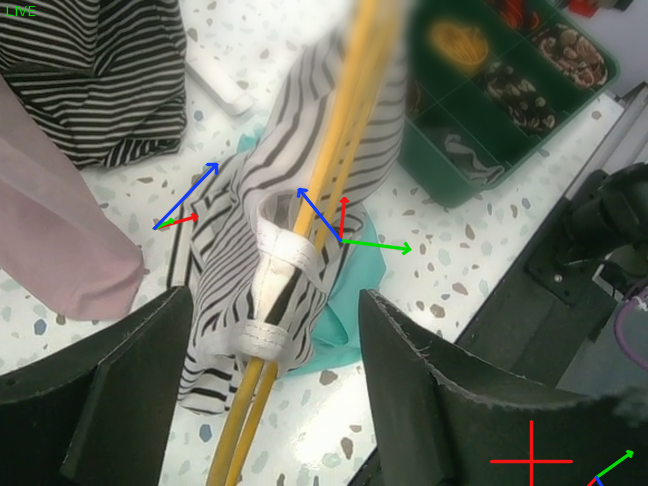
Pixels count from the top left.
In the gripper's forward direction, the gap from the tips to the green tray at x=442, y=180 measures 28.6cm.
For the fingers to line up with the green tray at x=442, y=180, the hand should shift 17.5cm to the right.
